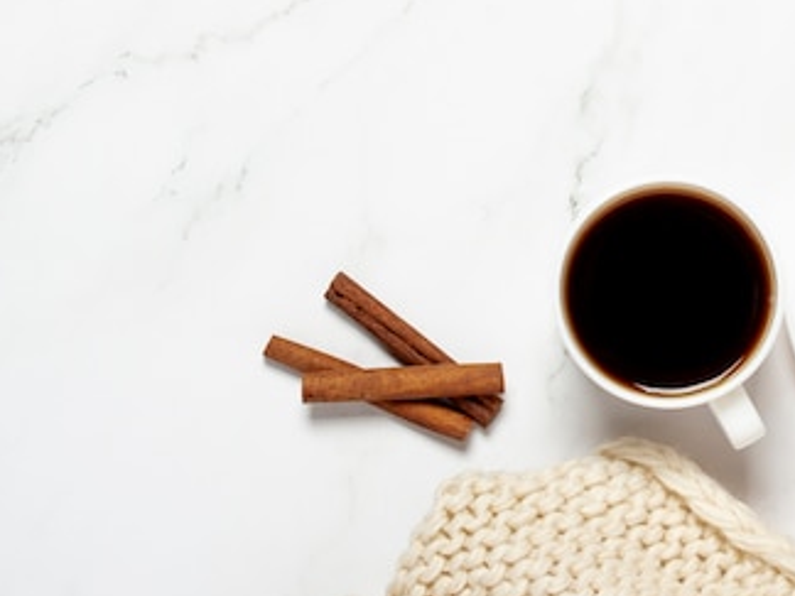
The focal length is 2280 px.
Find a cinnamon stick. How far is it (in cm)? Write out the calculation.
Location: (401, 410)
Opposite edges: (268, 342), (469, 432)
Size in pixels = √((469 - 268)² + (432 - 342)²) = 220 px
Physical size ≈ 8.6 cm
Depth = focal length · physical size / size in pixels = 2280 · 8.6 / 220 = 89.1 cm
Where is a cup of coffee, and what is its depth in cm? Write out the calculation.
Location: (671, 302)
Opposite edges: (617, 194), (747, 445)
Size in pixels = √((747 - 617)² + (445 - 194)²) = 283 px
Physical size ≈ 10.5 cm
Depth = focal length · physical size / size in pixels = 2280 · 10.5 / 283 = 84.6 cm
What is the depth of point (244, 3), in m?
0.909
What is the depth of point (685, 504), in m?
0.870
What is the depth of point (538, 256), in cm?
90.2
